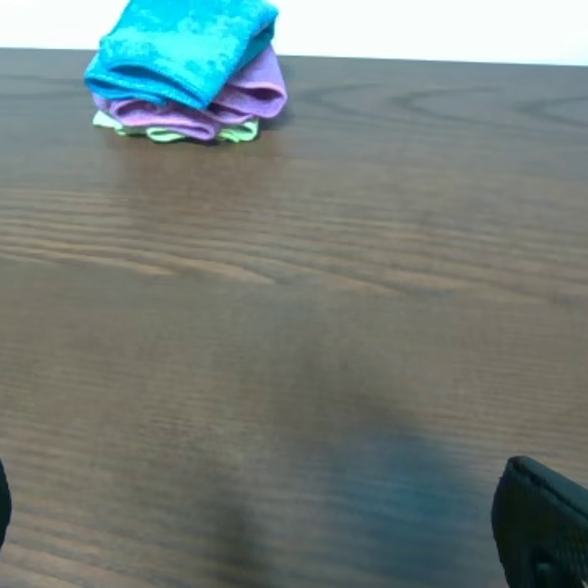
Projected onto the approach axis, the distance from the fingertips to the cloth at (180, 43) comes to 36.5cm.
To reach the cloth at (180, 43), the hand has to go left.
